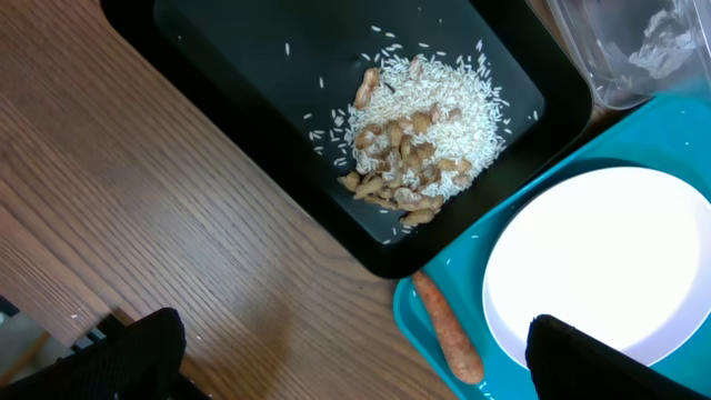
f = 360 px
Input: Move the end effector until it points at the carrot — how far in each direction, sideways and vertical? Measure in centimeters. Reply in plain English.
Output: Adjust 8.7 cm to the right and 17.1 cm down.
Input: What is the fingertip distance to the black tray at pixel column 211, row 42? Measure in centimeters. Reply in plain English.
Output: I'd put it at 23.3 cm.
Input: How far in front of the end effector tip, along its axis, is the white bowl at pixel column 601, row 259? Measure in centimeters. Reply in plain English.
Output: 17.3 cm from the fingertips.
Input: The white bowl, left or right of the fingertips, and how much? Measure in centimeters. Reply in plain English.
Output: Around 20.2 cm to the right.
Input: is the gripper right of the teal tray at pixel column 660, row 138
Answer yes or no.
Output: No
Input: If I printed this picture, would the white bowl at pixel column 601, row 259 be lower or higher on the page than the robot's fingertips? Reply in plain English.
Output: The white bowl at pixel column 601, row 259 is higher in the picture.
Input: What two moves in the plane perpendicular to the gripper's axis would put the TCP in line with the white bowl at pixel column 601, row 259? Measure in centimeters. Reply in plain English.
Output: To line the gripper up with the white bowl at pixel column 601, row 259 in its own frame, it should move 20.2 cm to the right and 10.1 cm down.
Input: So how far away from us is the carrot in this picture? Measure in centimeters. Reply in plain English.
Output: 29.2 cm, roughly.
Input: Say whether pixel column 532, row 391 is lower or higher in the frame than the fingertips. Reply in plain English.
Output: In the frame, pixel column 532, row 391 appears lower than the fingertips.
